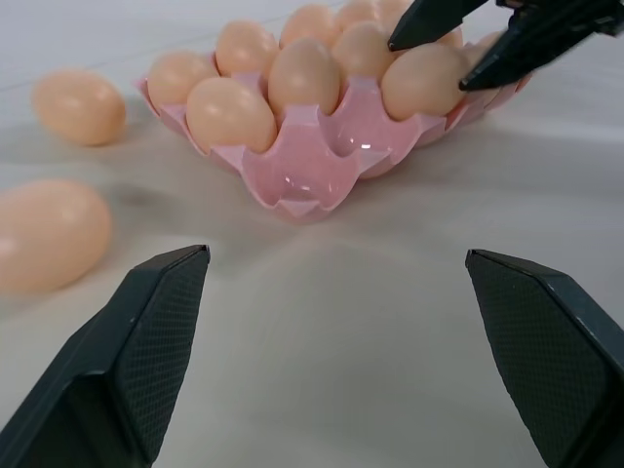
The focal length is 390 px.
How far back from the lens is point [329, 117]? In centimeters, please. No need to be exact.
19 centimeters
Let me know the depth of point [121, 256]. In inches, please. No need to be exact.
7 inches
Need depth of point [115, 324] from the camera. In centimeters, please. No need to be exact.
6 centimeters
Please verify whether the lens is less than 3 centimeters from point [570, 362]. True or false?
false
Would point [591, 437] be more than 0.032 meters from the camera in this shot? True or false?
true
